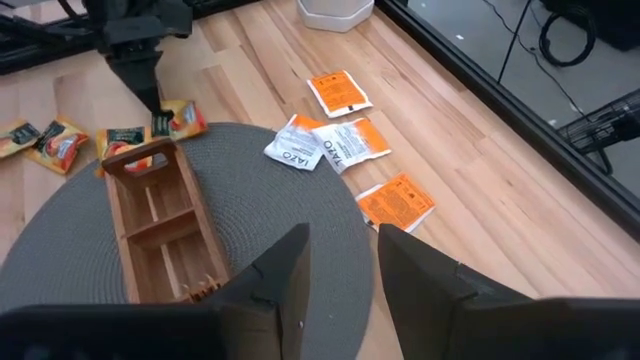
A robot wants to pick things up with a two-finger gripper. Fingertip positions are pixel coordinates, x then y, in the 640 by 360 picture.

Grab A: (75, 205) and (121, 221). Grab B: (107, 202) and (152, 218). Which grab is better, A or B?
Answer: B

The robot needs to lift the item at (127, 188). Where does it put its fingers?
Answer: [[149, 220], [168, 260]]

